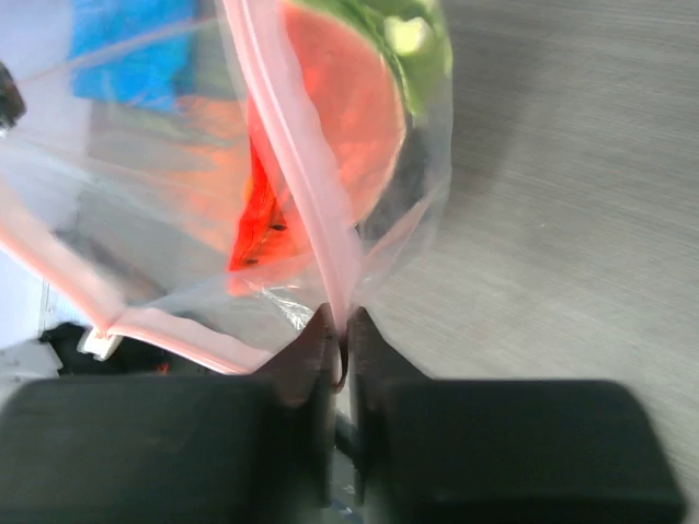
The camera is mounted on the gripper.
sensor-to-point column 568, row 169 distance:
0.32 meters.
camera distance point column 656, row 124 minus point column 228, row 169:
-0.20 meters.
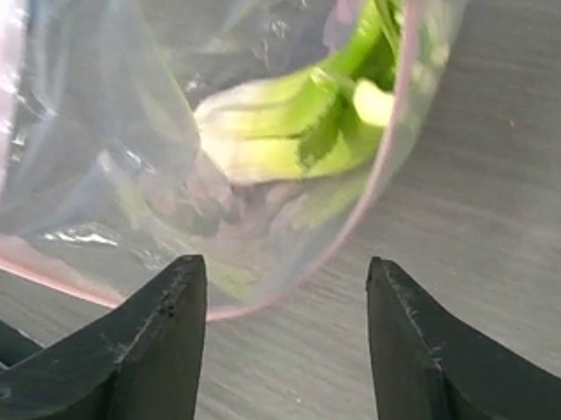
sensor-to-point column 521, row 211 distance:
0.37 meters.
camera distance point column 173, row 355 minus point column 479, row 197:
-0.27 meters.
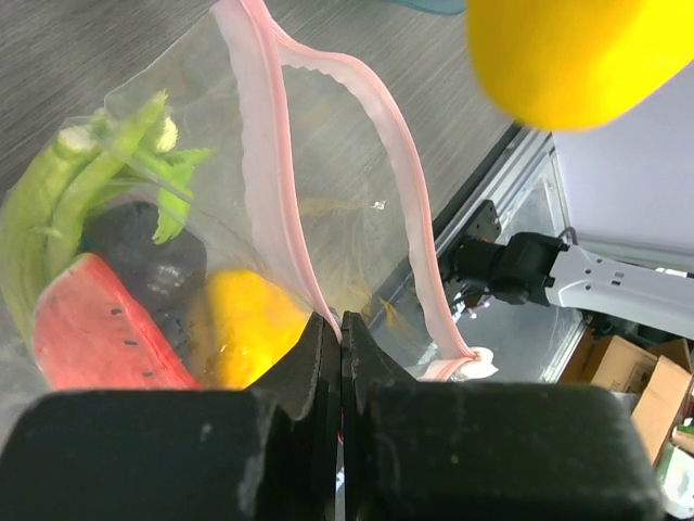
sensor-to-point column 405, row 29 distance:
0.47 meters.
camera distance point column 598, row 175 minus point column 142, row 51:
0.43 meters.
